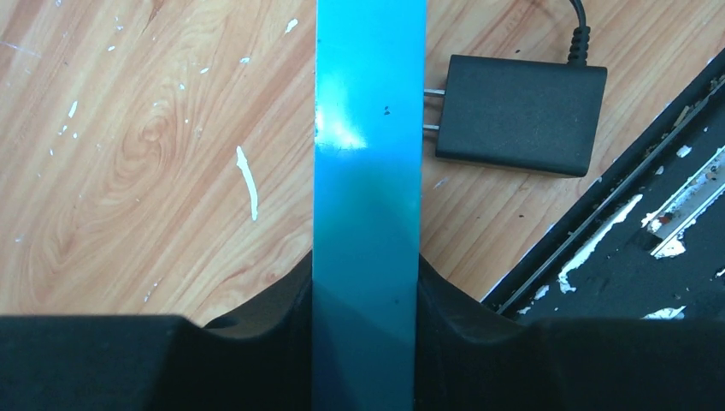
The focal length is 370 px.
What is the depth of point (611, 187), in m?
0.14
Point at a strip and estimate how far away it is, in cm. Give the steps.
Position in the image: (371, 32)
Endpoints: (313, 203), (419, 206)
Apparent size = √((419 - 313)² + (206 - 203)²) = 106 px
Actual size ≈ 3.0 cm
Distance = focal length × actual size / apparent size = 370 × 3.0 / 106 = 10.5 cm
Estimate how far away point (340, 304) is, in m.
0.10
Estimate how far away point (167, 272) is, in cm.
18.0
